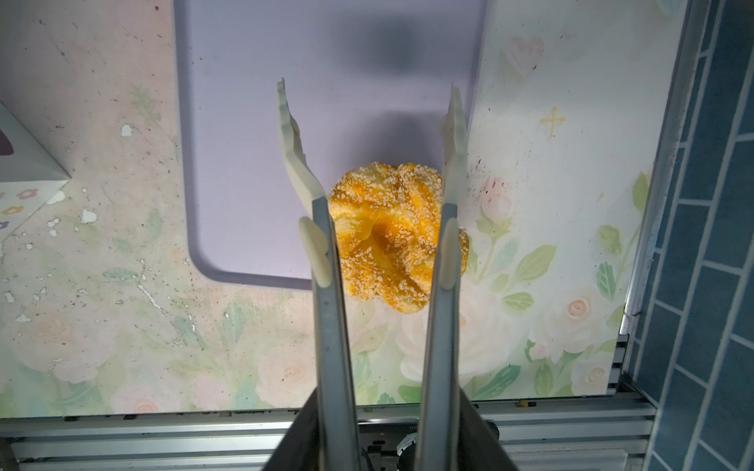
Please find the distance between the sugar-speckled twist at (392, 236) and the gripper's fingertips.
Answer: approx. 0.154 metres
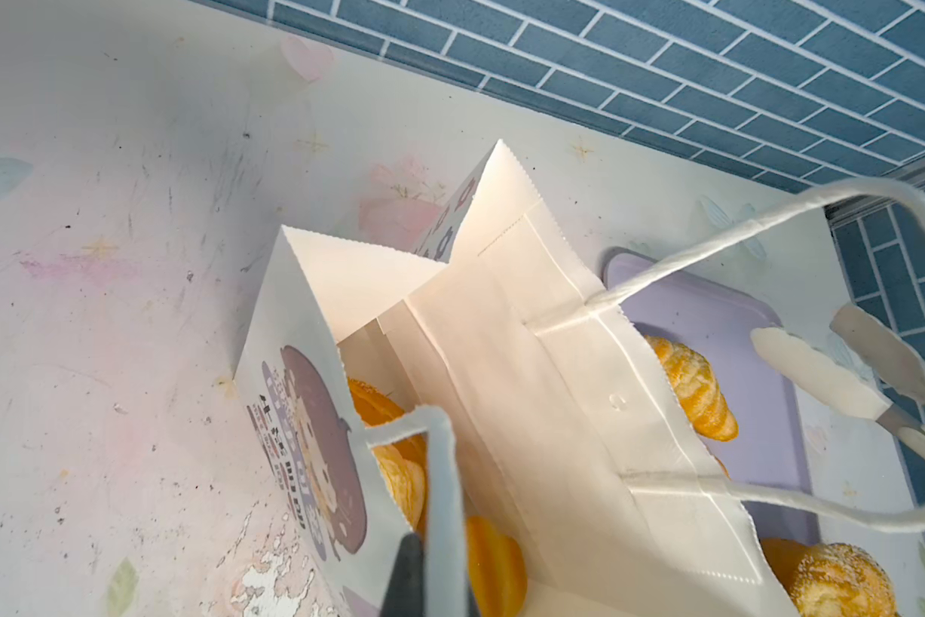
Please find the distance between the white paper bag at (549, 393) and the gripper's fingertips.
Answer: approx. 0.174 metres
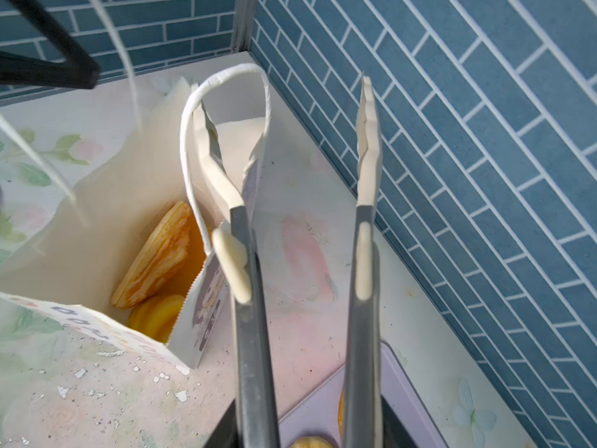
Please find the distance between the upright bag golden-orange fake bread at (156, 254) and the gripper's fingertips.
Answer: approx. 0.287 metres
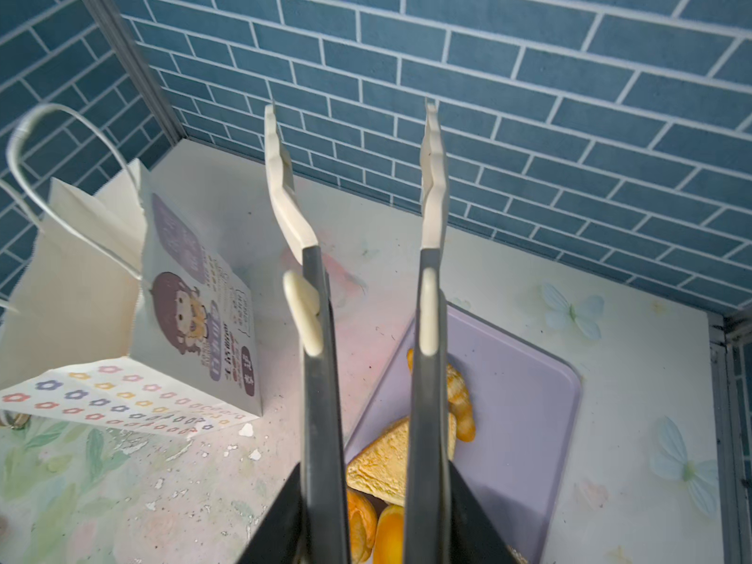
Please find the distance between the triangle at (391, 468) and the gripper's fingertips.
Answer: approx. 0.316 metres
